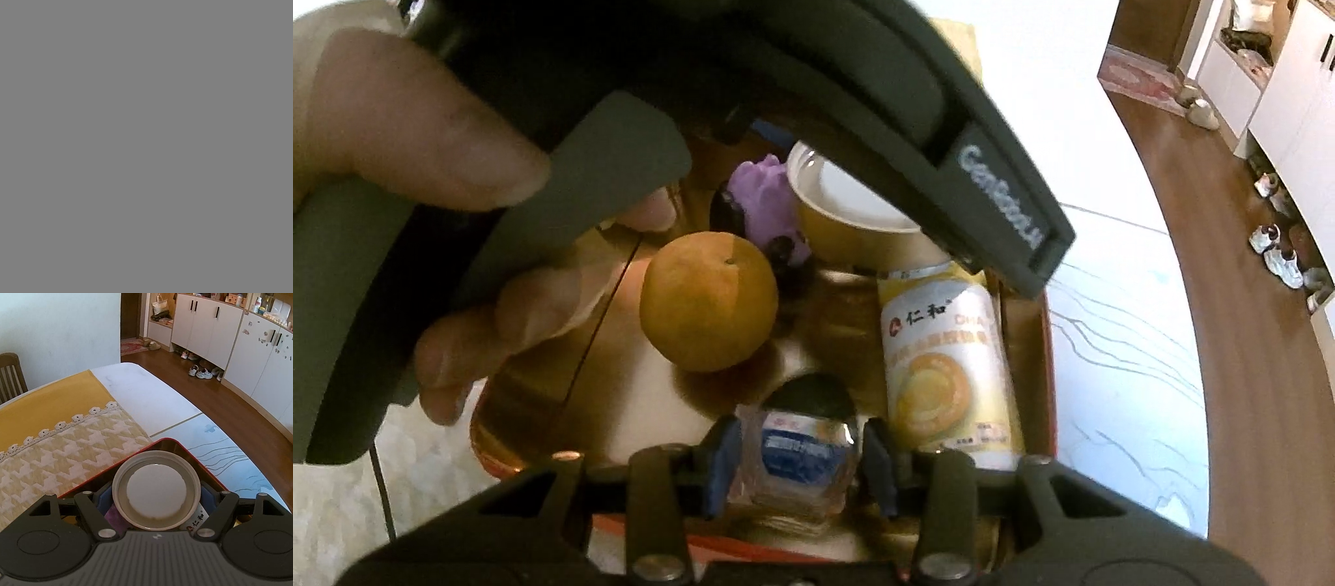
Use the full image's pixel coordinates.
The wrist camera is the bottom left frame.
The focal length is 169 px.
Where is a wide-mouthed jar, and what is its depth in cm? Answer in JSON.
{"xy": [156, 491], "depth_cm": 13.4}
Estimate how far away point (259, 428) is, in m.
1.430
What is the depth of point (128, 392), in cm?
34.2
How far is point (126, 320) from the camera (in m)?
2.197
